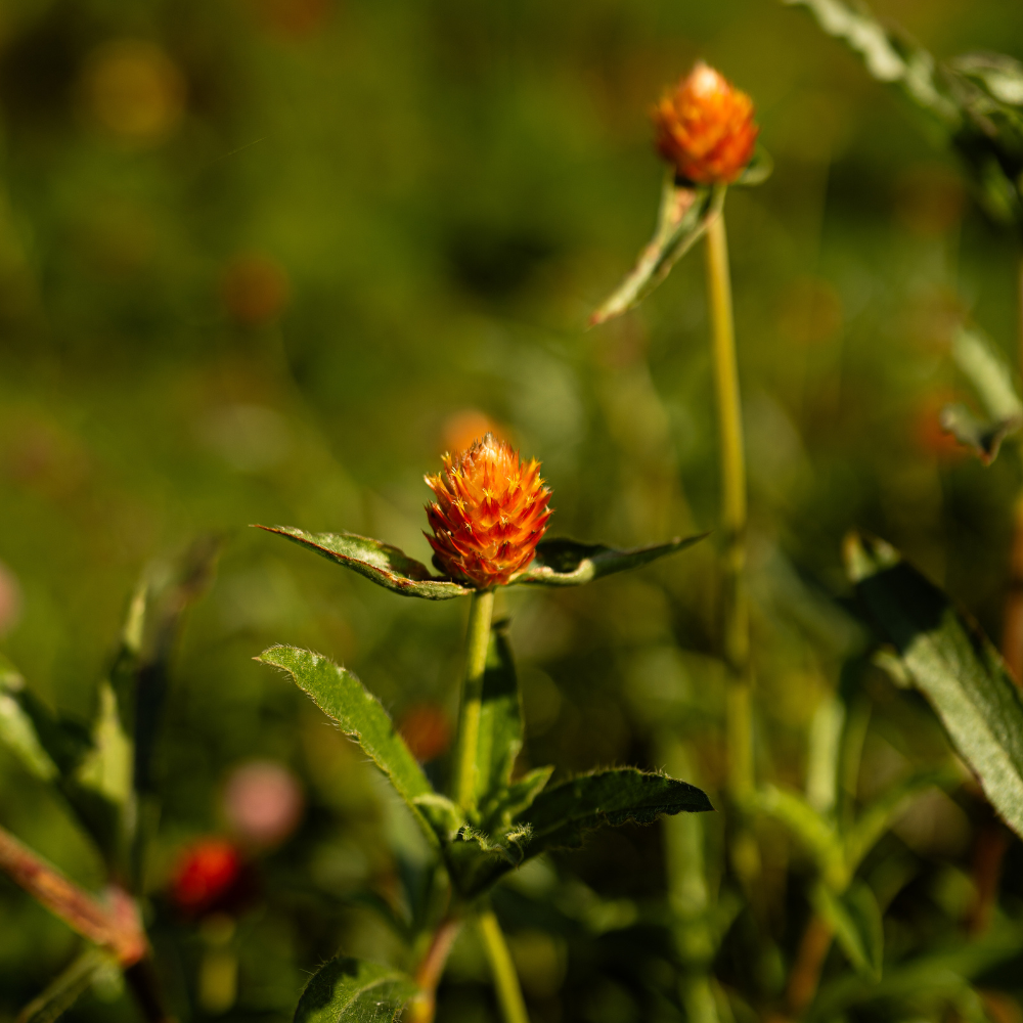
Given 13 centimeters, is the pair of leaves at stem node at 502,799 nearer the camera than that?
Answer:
no
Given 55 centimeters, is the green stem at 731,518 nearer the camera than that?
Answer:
yes
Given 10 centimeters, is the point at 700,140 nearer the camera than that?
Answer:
no
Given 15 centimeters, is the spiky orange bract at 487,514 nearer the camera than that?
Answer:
no
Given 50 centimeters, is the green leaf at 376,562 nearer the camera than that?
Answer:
yes
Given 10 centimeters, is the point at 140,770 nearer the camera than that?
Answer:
no
